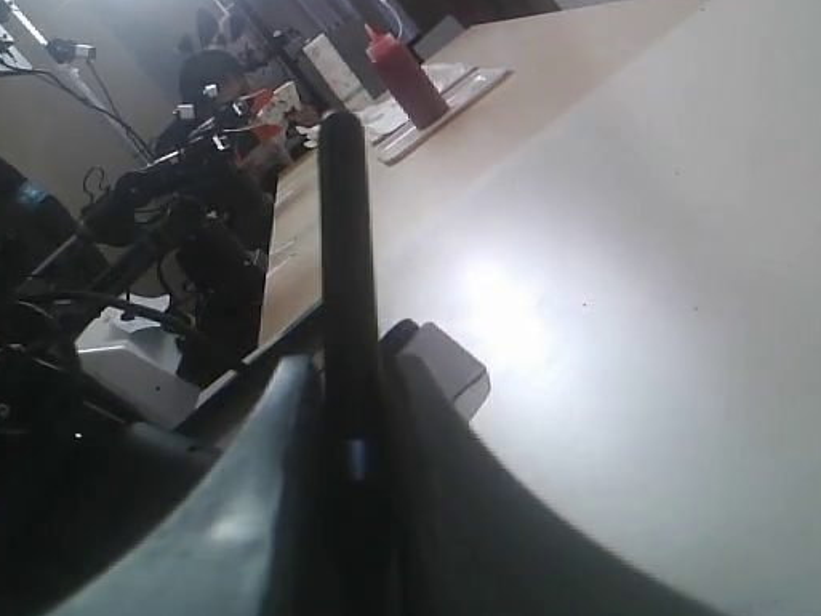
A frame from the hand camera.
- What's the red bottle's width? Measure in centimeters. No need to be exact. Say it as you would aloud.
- seven centimetres
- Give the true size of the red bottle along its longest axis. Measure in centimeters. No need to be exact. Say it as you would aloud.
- twenty centimetres
